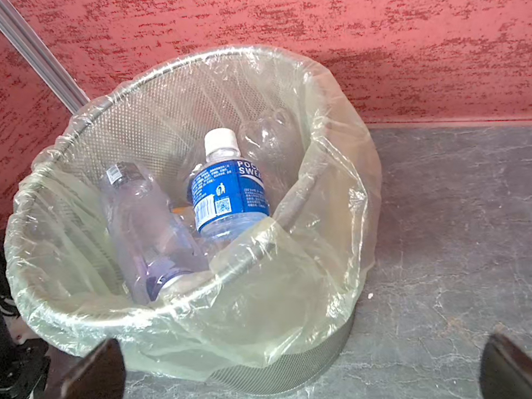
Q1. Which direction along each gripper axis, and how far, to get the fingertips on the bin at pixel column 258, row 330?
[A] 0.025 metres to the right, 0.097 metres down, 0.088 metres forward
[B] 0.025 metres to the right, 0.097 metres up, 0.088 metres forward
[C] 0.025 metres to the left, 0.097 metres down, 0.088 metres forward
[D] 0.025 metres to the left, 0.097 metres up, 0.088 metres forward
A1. [C] 0.025 metres to the left, 0.097 metres down, 0.088 metres forward

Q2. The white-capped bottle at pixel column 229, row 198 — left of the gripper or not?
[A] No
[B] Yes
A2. [B] Yes

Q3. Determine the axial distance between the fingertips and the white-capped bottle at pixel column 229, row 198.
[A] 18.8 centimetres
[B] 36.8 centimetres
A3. [A] 18.8 centimetres

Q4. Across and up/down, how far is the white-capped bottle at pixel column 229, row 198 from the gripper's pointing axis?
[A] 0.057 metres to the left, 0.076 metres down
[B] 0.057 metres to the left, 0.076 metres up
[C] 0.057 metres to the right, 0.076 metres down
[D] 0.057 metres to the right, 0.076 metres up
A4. [A] 0.057 metres to the left, 0.076 metres down

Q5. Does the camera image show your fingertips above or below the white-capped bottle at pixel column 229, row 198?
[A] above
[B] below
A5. [B] below

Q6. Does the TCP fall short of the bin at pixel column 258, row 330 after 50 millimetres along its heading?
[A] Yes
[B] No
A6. [A] Yes

